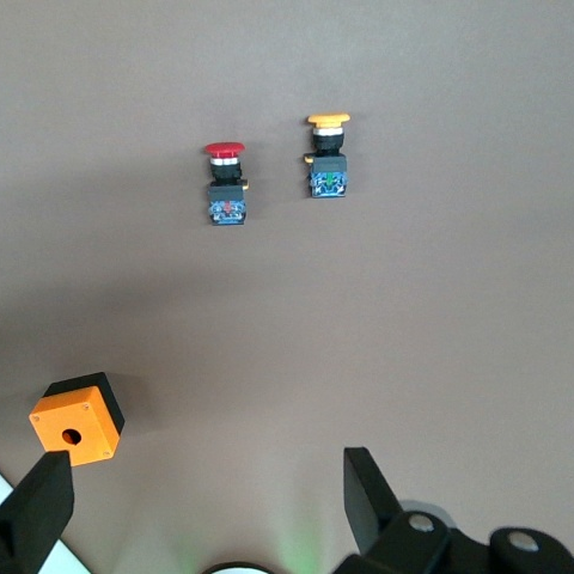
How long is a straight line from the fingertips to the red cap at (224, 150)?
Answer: 12.9in
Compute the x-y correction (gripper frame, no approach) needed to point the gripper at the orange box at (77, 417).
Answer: 6.3in to the left, 4.6in down
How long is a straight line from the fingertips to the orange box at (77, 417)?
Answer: 15.0in
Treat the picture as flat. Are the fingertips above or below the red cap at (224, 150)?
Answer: below
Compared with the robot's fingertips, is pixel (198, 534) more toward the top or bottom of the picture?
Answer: bottom
